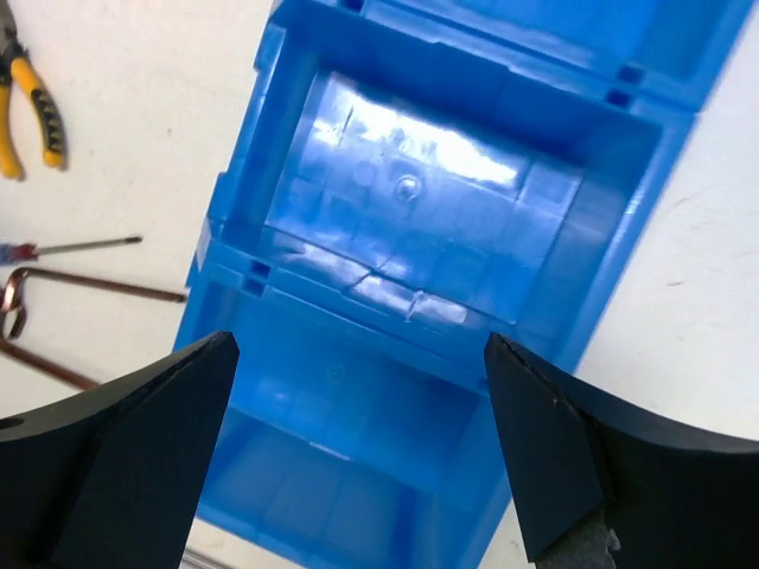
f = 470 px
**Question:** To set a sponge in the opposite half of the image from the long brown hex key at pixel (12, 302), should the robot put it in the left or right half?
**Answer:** Right.

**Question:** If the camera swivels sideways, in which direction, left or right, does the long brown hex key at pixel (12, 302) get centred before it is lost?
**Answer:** Left.

